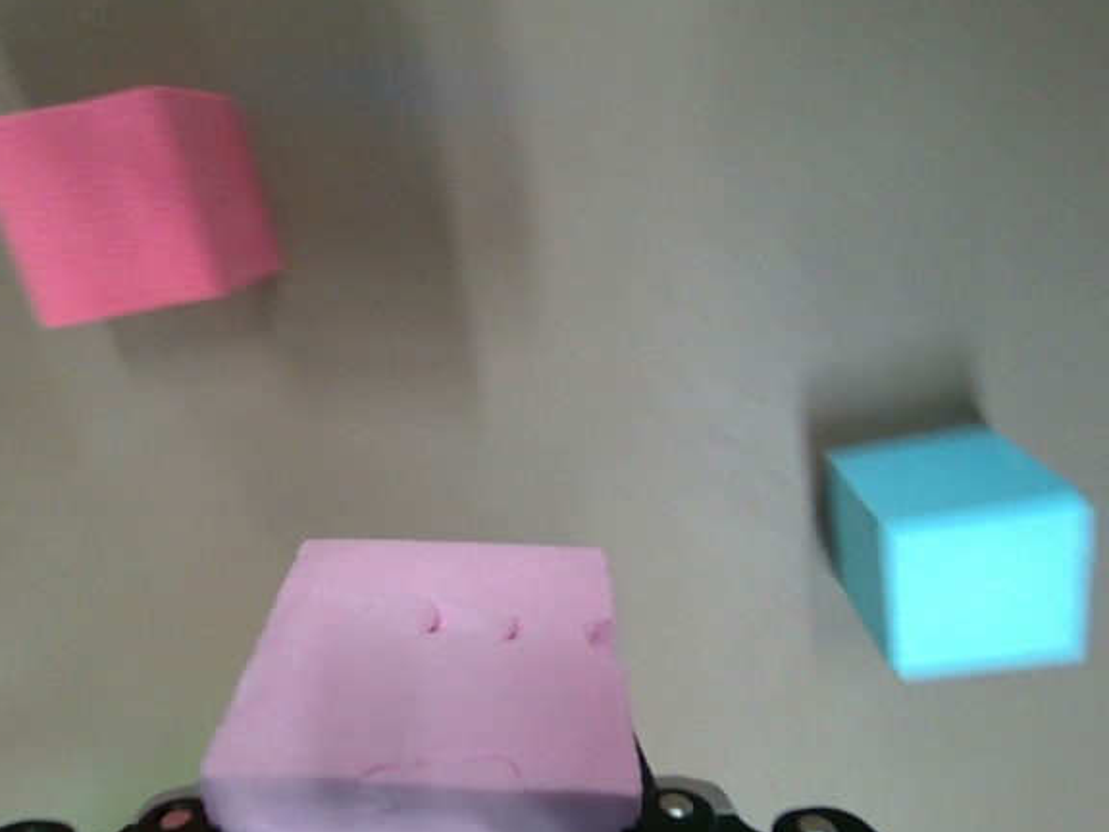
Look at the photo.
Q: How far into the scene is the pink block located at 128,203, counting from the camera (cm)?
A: 21
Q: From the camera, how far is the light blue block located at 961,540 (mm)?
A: 232
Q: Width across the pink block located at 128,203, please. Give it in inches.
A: 3
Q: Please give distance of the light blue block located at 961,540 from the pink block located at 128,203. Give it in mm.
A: 271
